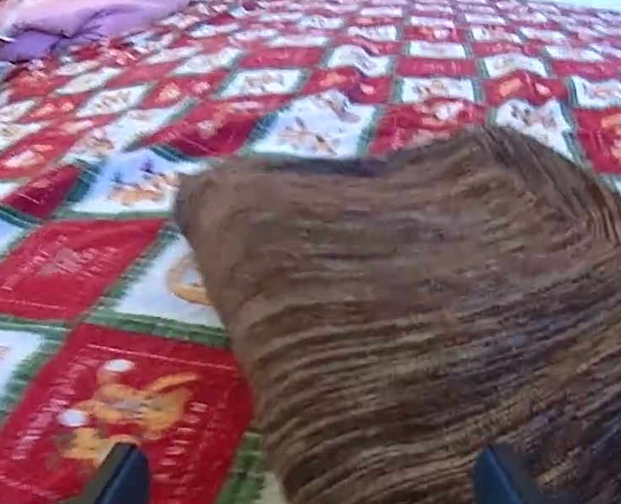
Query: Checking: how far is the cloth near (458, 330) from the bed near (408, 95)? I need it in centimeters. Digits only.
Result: 38.4
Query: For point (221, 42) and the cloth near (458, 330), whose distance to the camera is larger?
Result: point (221, 42)
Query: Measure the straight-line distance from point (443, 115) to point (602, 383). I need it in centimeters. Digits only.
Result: 33.3
